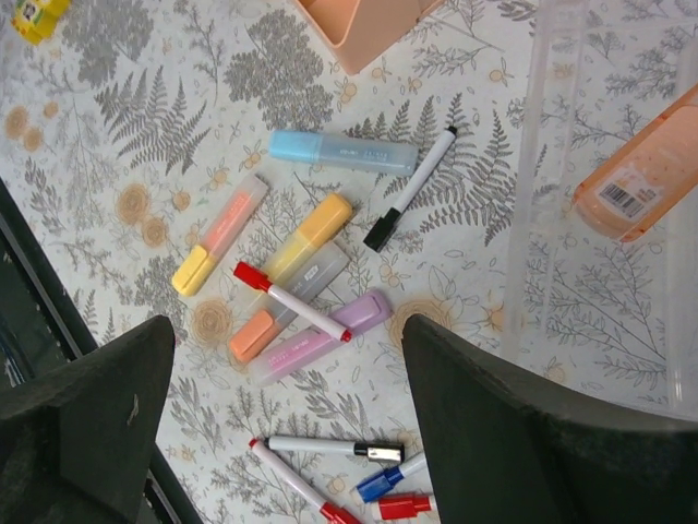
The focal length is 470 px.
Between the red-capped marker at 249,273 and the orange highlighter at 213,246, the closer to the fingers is the red-capped marker.
